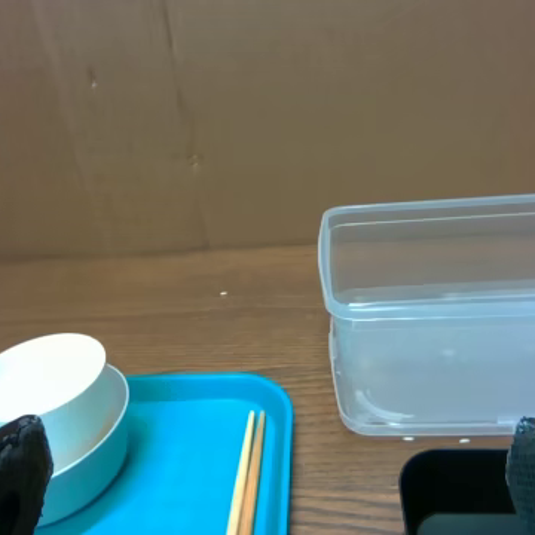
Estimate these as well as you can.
Query: Which direction, left or right, would you tug the white cup near x=45, y=379 to get it nearer the middle of the image?
Result: Right.
Query: Suppose a robot drags the white cup near x=45, y=379 a little to the right. Relative to the image, is that away from the centre or toward the centre?
Result: Toward the centre.
